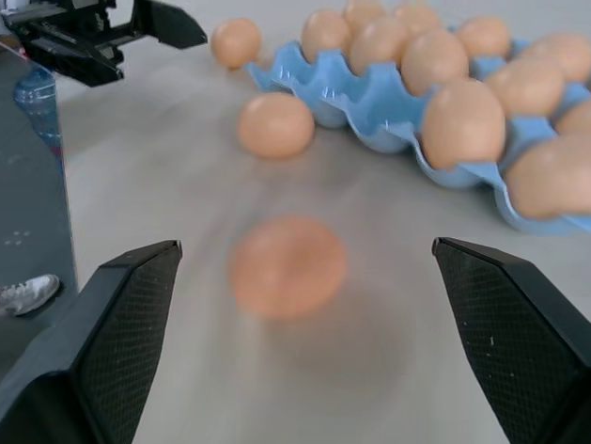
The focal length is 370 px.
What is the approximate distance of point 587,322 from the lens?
0.203 ft

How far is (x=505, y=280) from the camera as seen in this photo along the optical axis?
72 mm

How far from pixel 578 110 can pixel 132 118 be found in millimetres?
300

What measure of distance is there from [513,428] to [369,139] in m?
0.172

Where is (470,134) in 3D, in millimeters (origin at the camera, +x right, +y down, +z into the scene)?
(86, -43, 183)

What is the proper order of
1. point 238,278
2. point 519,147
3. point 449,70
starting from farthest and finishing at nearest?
point 449,70
point 519,147
point 238,278

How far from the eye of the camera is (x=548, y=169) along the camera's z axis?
0.551 feet

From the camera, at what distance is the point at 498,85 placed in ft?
0.687

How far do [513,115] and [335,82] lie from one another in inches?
4.59

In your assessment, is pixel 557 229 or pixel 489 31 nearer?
pixel 557 229

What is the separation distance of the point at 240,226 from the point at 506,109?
161 mm

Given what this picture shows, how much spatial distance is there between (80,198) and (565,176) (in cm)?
26.6

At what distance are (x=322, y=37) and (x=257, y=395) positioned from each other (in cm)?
25.3

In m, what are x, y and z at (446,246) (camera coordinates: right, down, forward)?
(0.040, 0.007, 0.098)

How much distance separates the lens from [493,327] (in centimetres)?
7.5

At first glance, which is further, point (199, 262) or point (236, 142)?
point (236, 142)

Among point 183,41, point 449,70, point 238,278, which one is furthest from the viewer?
point 183,41

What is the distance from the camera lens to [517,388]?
68 mm

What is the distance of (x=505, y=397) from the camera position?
71 mm

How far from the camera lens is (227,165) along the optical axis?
0.248 m

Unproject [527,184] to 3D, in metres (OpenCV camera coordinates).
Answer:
(0.108, -0.017, 0.172)

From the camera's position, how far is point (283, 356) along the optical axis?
0.155 m

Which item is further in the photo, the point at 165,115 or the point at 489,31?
the point at 165,115
